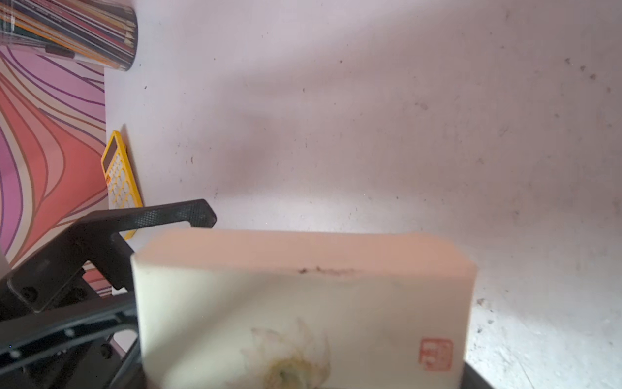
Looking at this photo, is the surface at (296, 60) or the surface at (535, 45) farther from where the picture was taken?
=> It's the surface at (296, 60).
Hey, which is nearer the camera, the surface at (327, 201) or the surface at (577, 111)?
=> The surface at (577, 111) sits closer.
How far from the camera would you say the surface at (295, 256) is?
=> 81 mm from the camera.
